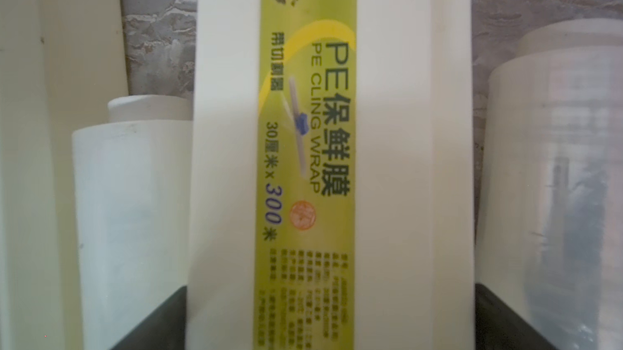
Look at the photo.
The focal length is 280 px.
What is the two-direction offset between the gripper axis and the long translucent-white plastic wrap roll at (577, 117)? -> right: 9.6 centimetres / up: 4.7 centimetres
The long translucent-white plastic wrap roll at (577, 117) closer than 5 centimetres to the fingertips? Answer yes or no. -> no
